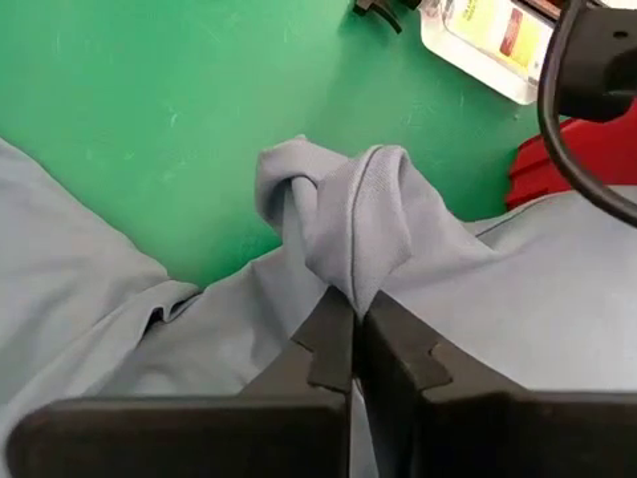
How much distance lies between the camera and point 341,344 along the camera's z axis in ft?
0.239

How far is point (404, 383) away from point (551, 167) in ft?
1.379

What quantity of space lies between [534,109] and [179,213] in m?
0.413

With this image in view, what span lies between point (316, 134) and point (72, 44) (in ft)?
0.721

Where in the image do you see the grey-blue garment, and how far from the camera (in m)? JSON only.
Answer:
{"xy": [348, 282], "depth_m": 0.097}

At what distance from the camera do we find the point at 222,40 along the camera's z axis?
39.3cm

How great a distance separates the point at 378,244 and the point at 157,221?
0.290m

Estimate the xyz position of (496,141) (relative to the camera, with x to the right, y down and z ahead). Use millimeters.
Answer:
(196, -107, 481)

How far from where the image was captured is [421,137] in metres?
0.449

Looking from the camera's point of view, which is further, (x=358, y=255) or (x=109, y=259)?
(x=109, y=259)

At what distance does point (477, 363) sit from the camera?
67 mm

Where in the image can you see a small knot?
(332, 199)

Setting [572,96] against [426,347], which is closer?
[426,347]

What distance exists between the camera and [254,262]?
34.5 centimetres

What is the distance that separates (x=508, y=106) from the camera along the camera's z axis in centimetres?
49.3

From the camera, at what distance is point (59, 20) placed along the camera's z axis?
1.145ft

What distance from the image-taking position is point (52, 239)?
30.0 cm

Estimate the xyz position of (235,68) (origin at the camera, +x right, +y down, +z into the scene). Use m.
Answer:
(-0.076, -0.156, 0.394)

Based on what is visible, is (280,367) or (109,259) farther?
(109,259)
